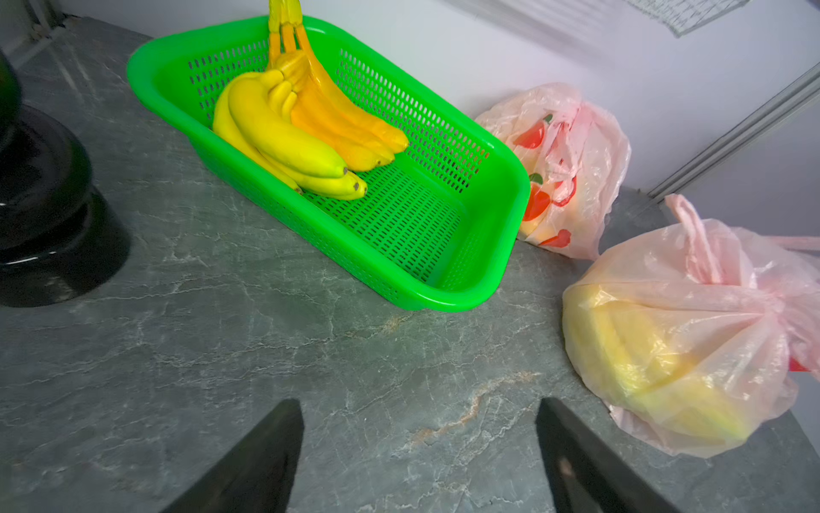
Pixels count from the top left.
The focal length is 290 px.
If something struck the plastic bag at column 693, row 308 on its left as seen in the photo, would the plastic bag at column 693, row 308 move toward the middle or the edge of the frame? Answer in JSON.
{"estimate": "the edge"}

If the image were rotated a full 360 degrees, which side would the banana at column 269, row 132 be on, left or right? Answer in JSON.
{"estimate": "left"}

